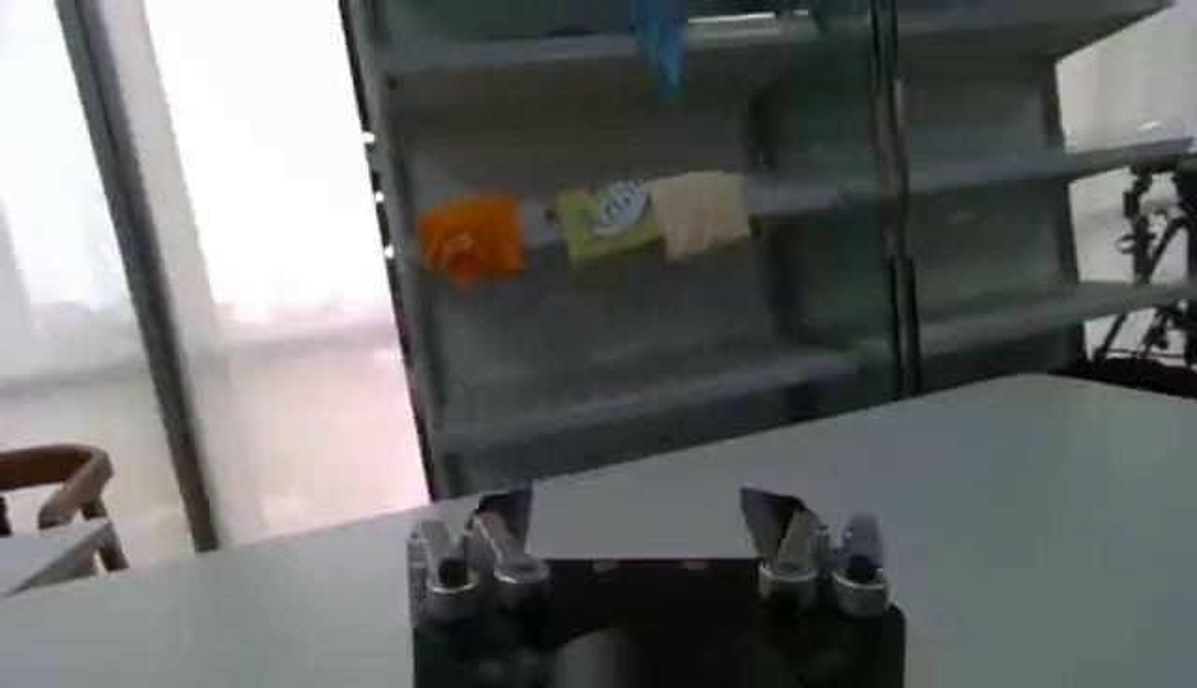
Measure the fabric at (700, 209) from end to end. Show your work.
Real size ≈ 15.6 cm
Opposite edges: (693, 172), (708, 249)
Size in pixels = √((708 − 693)² + (249 − 172)²) = 78 px
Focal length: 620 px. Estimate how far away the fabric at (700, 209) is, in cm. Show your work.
Depth = focal length × real size ÷ size in pixels = 620 × 15.6 ÷ 78 = 124.0 cm
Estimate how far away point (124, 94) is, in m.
1.53
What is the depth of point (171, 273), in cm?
159.3
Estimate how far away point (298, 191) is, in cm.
162.0
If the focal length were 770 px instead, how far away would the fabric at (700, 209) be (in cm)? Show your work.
Depth = focal length × real size ÷ size in pixels = 770 × 15.6 ÷ 78 = 154.0 cm
